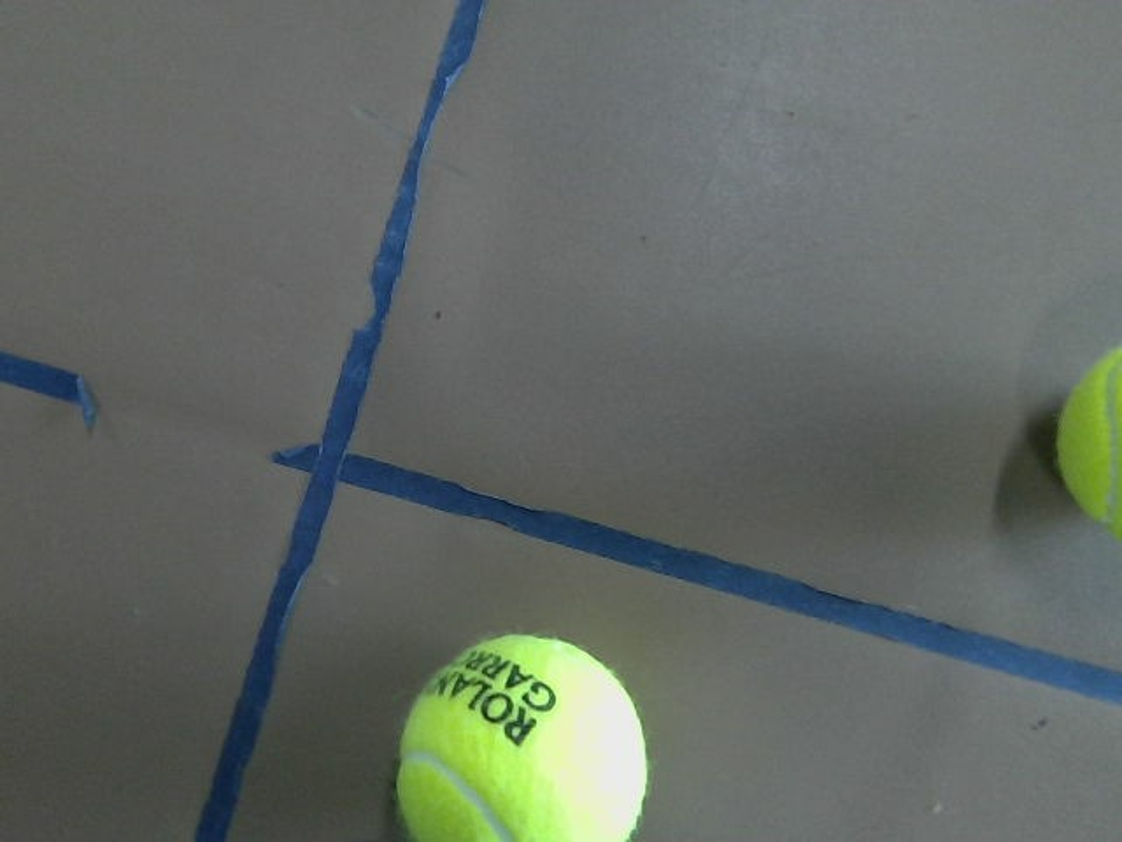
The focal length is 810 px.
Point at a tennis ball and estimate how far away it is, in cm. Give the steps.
Pixel: (523, 749)
Edge pixels: (402, 738), (642, 738)
Apparent size = 642 - 402 = 240 px
Physical size ≈ 6.5 cm
Distance = focal length · physical size / apparent size = 810 · 6.5 / 240 = 21.9 cm
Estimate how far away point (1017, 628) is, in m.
0.261
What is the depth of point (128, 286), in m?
0.279
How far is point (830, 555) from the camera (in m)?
0.264
